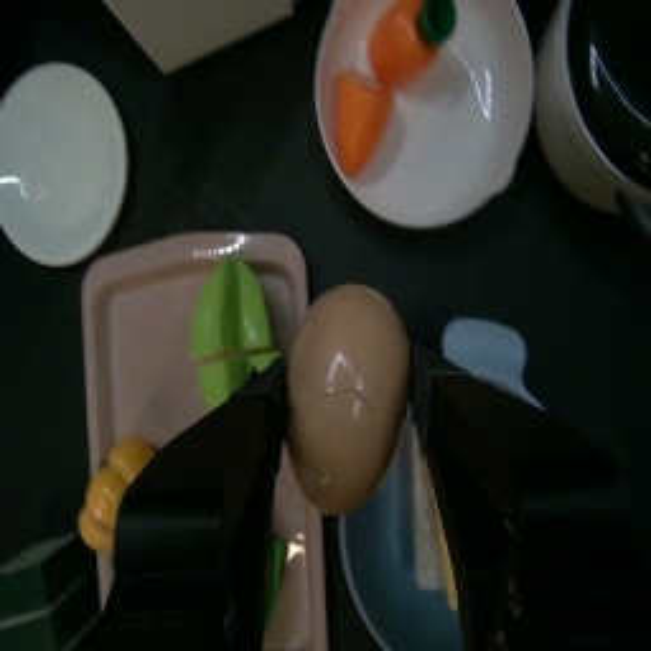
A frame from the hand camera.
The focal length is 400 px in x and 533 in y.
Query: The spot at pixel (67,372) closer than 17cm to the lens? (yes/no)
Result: No.
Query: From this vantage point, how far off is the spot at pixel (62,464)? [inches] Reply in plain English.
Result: The spot at pixel (62,464) sits 10.7in from the camera.
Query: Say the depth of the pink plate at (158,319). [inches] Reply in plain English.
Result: The estimated depth of the pink plate at (158,319) from the camera is 10.4in.
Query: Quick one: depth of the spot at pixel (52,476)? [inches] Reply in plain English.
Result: The camera is separated from the spot at pixel (52,476) by 10.8in.
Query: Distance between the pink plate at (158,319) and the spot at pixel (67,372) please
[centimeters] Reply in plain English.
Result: distance from the pink plate at (158,319) to the spot at pixel (67,372) is roughly 7.4cm
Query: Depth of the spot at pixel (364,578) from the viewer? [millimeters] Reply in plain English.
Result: The spot at pixel (364,578) has a depth from the camera of 224mm.
